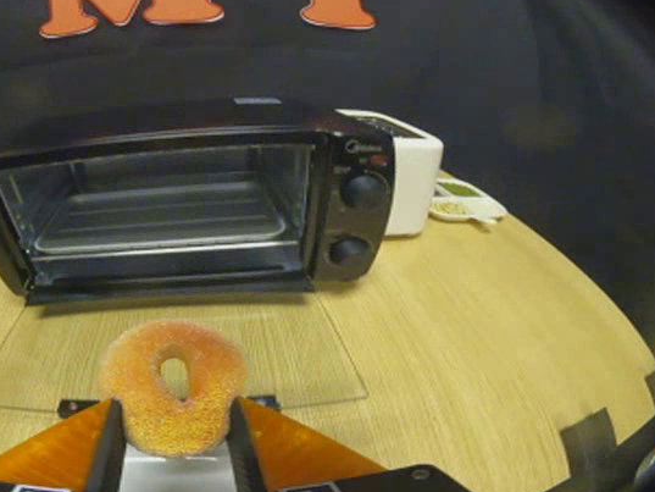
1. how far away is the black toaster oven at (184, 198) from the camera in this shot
~43.9 centimetres
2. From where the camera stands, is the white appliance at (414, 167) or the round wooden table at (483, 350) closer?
The round wooden table
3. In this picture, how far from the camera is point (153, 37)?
~70.7 centimetres
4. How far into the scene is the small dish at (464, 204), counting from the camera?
~65.2 centimetres
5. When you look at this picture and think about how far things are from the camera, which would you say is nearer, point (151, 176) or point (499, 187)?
Point (151, 176)
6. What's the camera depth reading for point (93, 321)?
~30.9 centimetres
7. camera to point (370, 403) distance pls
~27.5 centimetres
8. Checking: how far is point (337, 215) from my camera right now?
~33.9 centimetres
